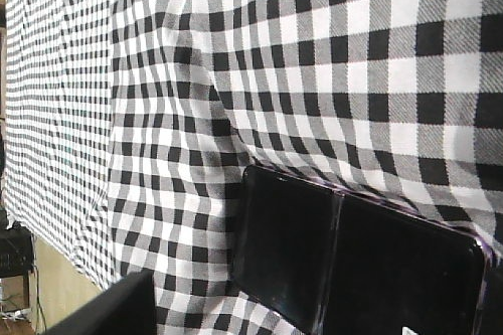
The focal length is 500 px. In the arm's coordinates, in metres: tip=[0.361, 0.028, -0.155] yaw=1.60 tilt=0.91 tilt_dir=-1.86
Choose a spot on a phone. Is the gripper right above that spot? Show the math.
Phone: pixel (384, 283)
Going straight down, the gripper lands at: (474, 263)
Gap right in the image ≈ -0.040 m
Gap up in the image ≈ -0.018 m
Image right, in the arm's axes = (cos(yaw), sin(yaw)) = (cos(1.60), sin(1.60)) = (-0.029, 1.000)
Image up, in the arm's axes = (-sin(yaw), cos(yaw)) = (-1.000, -0.029)
Move = gap right × image right + gap up × image up = -0.040 × (-0.029, 1.000) + (-0.018) × (-1.000, -0.029) = (0.019, -0.039) m
Goal = tip + move = (0.361, 0.028) + (0.019, -0.039) = (0.380, -0.011) m
Distance to move = √(0.019² + (-0.039)²) = 0.043 m
Lined up (within 0.02 m)? 0.043 ≥ 0.02, so no
